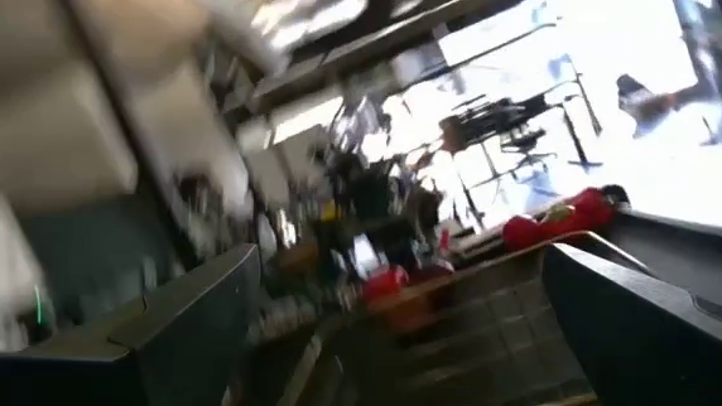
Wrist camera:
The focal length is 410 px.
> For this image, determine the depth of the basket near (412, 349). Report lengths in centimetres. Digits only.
59.3
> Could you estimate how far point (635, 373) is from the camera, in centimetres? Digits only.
7.6
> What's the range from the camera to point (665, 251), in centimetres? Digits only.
50.0
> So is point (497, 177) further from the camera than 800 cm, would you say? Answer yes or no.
No.
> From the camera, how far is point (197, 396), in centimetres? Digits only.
7.7
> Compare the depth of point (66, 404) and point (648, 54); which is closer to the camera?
point (66, 404)
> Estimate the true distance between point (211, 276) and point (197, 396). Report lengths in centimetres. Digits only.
2.2
